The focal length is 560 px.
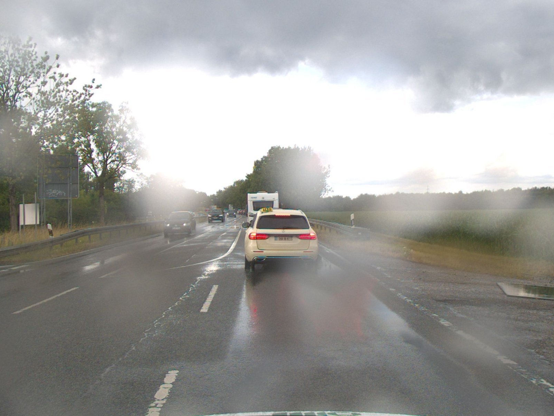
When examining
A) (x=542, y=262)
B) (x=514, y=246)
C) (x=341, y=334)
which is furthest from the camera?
(x=514, y=246)

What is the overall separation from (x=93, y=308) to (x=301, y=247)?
219 inches

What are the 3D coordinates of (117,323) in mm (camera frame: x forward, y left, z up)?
(7504, 2125, -1465)

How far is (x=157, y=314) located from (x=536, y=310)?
5.80 metres

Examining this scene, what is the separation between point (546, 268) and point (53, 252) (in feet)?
58.7

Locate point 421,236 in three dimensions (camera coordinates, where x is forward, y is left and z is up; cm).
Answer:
(3643, -945, -177)

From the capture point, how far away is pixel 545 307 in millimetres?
9181

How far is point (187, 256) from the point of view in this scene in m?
18.5

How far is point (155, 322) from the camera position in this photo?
24.9 feet

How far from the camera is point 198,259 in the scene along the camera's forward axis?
56.1 ft

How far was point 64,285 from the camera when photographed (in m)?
11.7

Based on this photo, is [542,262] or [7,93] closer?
[542,262]

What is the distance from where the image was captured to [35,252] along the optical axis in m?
20.4

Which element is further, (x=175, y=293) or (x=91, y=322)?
(x=175, y=293)

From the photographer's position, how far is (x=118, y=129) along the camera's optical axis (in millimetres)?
49881

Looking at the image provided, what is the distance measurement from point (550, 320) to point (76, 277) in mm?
10252

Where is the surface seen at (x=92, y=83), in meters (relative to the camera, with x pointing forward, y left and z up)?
(35.13, 11.51, 7.41)

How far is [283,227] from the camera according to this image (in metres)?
13.1

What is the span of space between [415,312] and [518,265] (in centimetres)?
1134

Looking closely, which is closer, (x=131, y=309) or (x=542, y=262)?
(x=131, y=309)

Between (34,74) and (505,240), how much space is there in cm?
2712

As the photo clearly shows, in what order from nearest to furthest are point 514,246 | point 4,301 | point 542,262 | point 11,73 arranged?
point 4,301 → point 542,262 → point 514,246 → point 11,73

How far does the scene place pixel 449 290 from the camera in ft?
34.6
